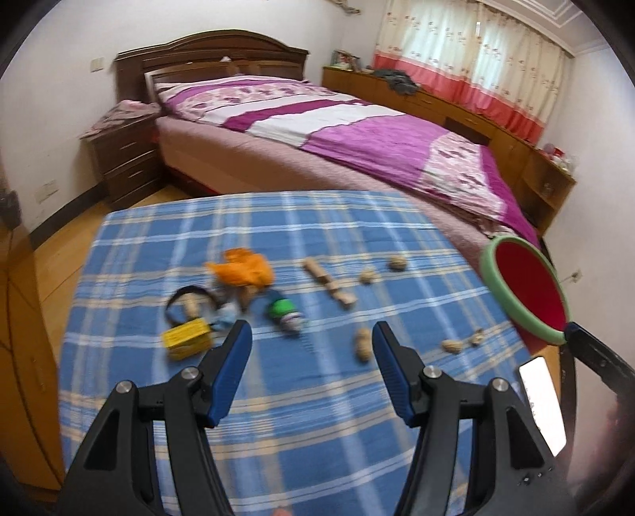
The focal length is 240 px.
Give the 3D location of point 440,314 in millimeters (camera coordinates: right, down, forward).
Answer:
(153, 63, 264)

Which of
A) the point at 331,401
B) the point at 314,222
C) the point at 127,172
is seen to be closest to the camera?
the point at 331,401

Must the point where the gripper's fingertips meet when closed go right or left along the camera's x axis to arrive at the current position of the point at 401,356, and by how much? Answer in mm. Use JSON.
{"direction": "right", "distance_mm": 33}

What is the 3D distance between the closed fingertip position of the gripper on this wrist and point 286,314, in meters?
0.090

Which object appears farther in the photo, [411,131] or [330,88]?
[330,88]

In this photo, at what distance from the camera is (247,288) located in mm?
234

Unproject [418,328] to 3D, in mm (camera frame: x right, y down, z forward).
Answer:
(115, 73, 247)

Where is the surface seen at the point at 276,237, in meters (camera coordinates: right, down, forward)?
(-0.051, -0.032, 0.314)

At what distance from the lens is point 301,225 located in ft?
1.112

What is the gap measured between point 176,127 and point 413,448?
4.857ft

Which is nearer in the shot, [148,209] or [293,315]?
[293,315]

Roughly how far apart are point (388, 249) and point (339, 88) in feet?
10.487

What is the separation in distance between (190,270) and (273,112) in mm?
1127

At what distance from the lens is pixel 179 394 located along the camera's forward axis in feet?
0.206

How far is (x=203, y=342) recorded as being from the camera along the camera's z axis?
186mm

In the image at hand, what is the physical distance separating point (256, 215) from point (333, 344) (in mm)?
213

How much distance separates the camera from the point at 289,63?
6.282ft

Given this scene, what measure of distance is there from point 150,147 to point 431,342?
62.84 inches

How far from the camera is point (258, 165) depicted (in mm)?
842

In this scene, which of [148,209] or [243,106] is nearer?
[148,209]

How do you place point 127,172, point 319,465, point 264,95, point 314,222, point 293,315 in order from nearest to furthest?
1. point 319,465
2. point 293,315
3. point 314,222
4. point 127,172
5. point 264,95

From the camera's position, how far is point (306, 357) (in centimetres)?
20.8

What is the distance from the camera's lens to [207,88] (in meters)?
1.189

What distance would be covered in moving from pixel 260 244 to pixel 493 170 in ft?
4.062

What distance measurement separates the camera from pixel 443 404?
0.185 ft

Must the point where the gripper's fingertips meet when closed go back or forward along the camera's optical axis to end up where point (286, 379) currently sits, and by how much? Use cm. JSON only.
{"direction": "forward", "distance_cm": 6.0}

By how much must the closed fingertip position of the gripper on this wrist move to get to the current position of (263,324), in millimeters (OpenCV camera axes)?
(-49, 24, 95)
